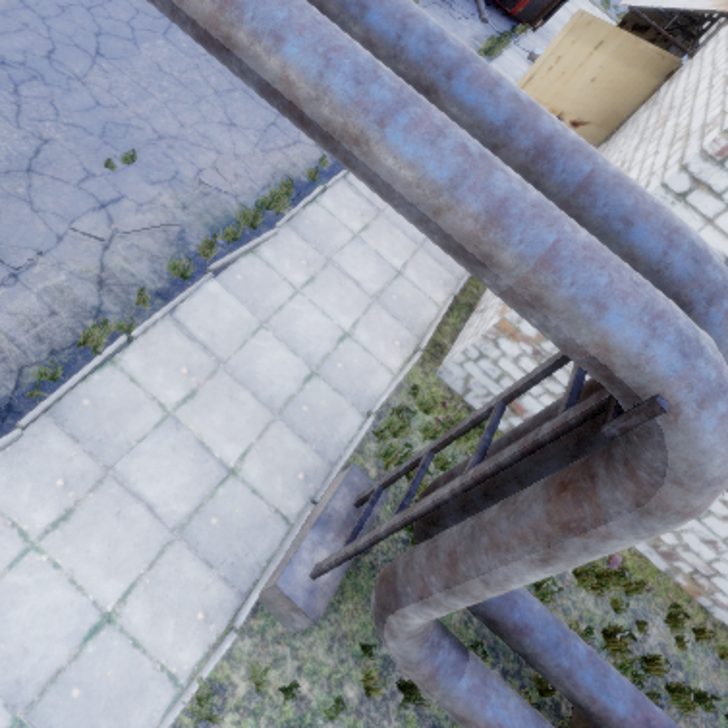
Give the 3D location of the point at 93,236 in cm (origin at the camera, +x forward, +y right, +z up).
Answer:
(804, -371, 175)

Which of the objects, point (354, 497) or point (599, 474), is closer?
point (599, 474)

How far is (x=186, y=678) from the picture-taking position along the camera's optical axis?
250 inches

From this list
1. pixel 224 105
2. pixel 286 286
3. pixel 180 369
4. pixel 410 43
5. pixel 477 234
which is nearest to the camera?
pixel 477 234

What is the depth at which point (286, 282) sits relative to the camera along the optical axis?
9511 mm

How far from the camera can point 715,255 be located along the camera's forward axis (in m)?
4.07

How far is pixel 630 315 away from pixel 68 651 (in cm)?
566

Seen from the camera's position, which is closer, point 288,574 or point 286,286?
point 288,574

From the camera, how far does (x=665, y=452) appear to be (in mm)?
3571

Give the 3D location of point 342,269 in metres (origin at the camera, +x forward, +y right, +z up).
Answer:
(10.27, -0.38, 1.63)

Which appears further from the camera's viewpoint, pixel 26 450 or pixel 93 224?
pixel 93 224

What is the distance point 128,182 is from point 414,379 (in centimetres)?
535

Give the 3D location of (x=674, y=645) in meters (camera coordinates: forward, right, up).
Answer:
(9.81, 4.36, -3.89)

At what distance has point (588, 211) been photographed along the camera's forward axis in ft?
13.0

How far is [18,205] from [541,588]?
28.4ft

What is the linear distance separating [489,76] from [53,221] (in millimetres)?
6473

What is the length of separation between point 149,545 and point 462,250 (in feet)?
16.6

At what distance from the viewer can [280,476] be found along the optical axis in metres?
7.89

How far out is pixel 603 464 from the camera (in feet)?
13.4

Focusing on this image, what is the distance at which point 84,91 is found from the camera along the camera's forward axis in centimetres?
934

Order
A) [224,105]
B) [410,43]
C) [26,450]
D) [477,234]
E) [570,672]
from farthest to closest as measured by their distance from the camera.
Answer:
1. [224,105]
2. [570,672]
3. [26,450]
4. [410,43]
5. [477,234]

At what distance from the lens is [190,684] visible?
6282mm

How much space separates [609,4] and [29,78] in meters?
28.4
